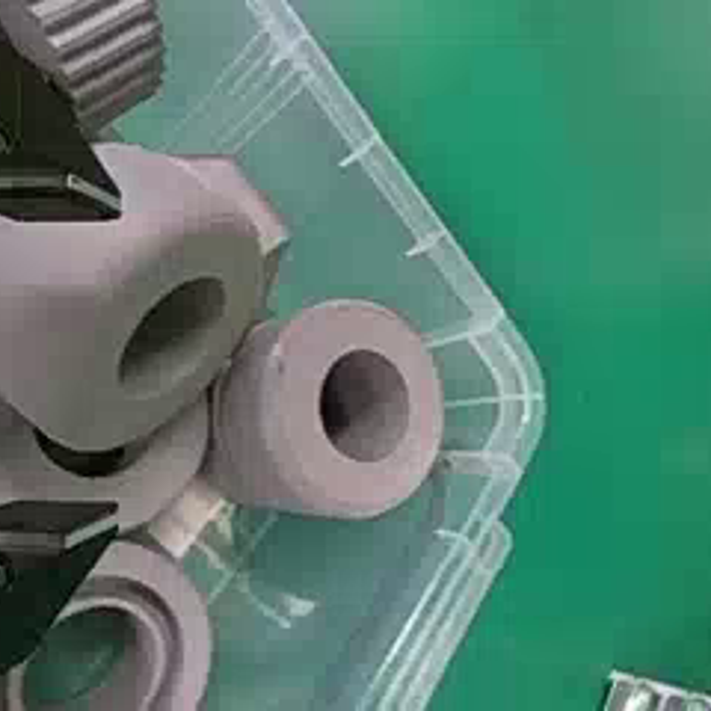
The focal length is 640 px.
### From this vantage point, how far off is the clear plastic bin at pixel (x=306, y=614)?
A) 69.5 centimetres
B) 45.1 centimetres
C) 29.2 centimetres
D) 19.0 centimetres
C) 29.2 centimetres

